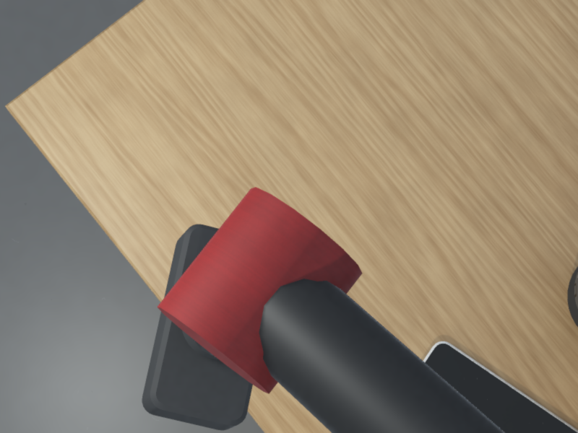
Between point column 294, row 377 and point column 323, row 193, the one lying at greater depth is point column 323, row 193.
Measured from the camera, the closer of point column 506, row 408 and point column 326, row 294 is point column 326, row 294.
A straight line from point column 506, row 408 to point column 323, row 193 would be twenty-four centimetres long.
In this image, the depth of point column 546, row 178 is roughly one hundred fifty-four centimetres.
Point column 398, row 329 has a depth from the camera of one hundred fifty-two centimetres.
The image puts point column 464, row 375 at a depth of one hundred fifty-one centimetres.
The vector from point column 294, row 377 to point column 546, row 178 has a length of seventy centimetres.
